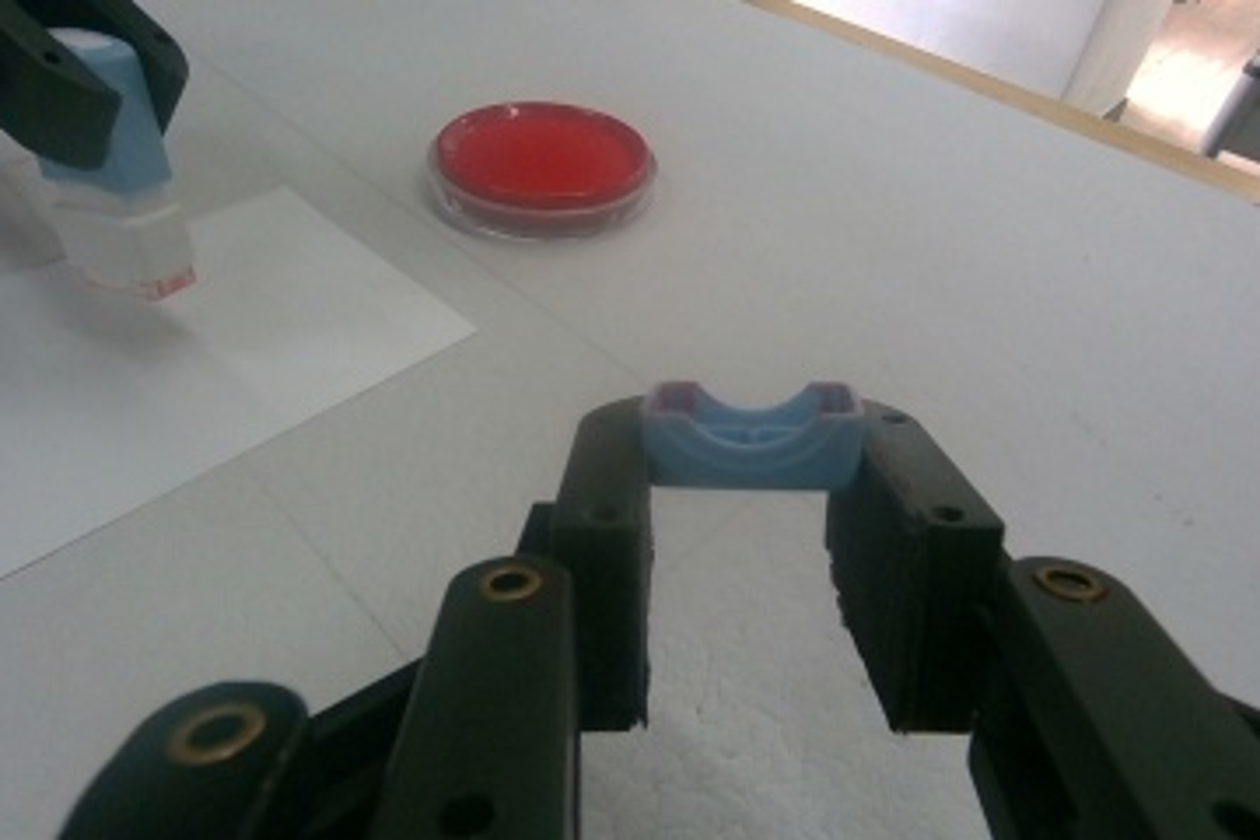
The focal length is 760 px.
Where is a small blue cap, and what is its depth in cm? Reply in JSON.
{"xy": [757, 442], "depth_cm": 8.1}
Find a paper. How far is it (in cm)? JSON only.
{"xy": [197, 351], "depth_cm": 19.9}
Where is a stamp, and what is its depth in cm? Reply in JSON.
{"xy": [113, 166], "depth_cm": 16.4}
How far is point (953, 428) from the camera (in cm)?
21.0
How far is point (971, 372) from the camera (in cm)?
22.9
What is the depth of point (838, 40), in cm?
42.6
